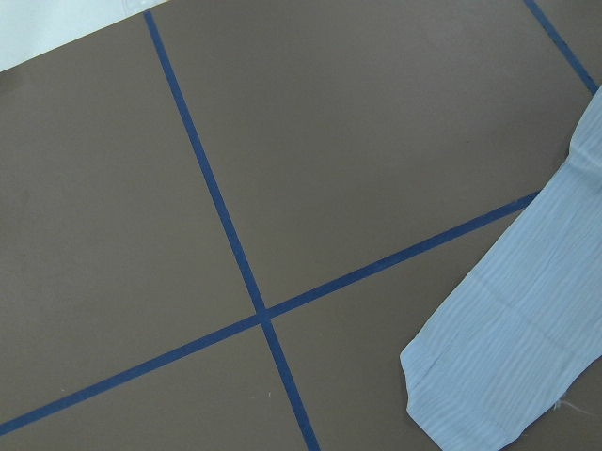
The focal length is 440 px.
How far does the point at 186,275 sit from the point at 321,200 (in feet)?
0.380

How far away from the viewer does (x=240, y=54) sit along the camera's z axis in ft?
1.191

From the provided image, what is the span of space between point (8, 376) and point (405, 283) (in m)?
0.293

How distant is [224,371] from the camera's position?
12.21 inches

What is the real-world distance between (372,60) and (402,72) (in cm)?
2.6

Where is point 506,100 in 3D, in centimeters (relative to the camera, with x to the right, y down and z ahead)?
(16.6, -10.4, 35.4)

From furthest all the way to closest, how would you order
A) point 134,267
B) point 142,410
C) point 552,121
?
point 552,121, point 134,267, point 142,410

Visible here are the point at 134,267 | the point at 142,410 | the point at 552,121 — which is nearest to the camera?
the point at 142,410

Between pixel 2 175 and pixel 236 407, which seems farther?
pixel 2 175

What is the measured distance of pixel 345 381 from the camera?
1.013 feet

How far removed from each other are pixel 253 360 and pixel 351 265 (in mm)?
99

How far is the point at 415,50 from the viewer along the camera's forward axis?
1.194 feet

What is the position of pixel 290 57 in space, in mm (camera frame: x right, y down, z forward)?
(-9, -141, 363)

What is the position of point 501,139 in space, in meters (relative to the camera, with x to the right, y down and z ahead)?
(0.159, -0.070, 0.347)

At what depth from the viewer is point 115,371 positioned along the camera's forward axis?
1.020ft

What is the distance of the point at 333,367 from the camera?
0.310 m

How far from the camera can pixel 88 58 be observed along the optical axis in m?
0.363

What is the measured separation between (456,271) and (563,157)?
0.419ft

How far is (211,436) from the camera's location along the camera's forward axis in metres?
0.301

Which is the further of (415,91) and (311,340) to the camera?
(415,91)

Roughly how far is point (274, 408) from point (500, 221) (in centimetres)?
21.7

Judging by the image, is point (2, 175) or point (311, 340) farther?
point (2, 175)

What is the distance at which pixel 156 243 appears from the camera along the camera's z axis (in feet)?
1.082
